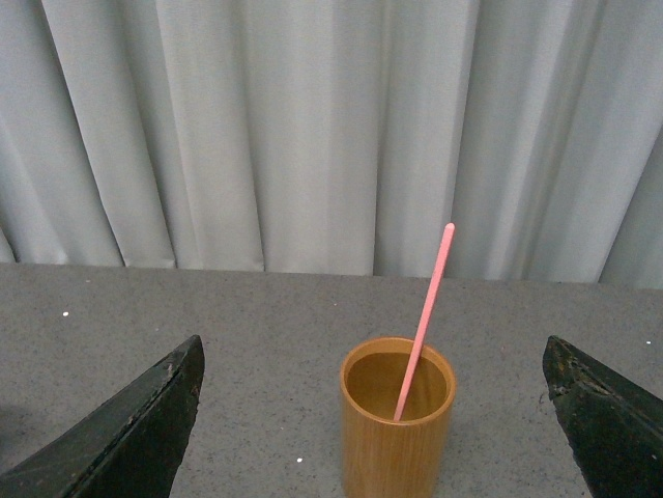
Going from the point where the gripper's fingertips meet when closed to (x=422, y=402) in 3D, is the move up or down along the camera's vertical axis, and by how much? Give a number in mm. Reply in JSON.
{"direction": "down", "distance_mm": 96}

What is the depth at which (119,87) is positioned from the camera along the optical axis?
50.6cm

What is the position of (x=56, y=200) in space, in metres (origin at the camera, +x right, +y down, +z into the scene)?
(-0.400, -0.077, 0.593)

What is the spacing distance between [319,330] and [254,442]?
0.554 ft

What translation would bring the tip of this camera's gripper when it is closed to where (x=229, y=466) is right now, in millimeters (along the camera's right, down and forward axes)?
(-101, 170, 270)

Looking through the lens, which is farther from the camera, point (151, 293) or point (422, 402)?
point (151, 293)

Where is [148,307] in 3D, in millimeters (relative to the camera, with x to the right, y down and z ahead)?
(-252, 73, 563)

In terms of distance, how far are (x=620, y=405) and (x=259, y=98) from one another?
0.54 meters

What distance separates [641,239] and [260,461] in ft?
2.07

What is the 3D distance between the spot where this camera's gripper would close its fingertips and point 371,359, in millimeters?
233

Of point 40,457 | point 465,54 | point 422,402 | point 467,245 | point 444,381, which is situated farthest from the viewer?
point 467,245

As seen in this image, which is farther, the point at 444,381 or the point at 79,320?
the point at 79,320

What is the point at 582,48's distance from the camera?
50.5 cm

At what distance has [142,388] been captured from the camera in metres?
0.08

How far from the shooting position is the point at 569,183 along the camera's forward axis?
603 mm

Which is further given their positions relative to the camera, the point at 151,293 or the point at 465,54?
the point at 151,293

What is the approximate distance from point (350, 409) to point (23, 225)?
2.104 ft

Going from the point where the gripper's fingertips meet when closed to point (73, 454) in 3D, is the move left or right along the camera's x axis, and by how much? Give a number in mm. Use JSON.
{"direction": "left", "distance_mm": 48}

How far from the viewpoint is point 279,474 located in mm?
364

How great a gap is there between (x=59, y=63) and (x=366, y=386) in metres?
0.53

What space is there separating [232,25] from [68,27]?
7.11 inches

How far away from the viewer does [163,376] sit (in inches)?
3.22

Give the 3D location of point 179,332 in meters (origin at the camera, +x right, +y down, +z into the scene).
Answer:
(-0.194, 0.100, 0.523)

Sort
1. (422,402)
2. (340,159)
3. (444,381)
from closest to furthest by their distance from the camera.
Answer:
1. (444,381)
2. (422,402)
3. (340,159)

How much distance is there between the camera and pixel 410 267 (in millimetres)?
645

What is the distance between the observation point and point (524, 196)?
57.4cm

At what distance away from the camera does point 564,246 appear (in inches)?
25.15
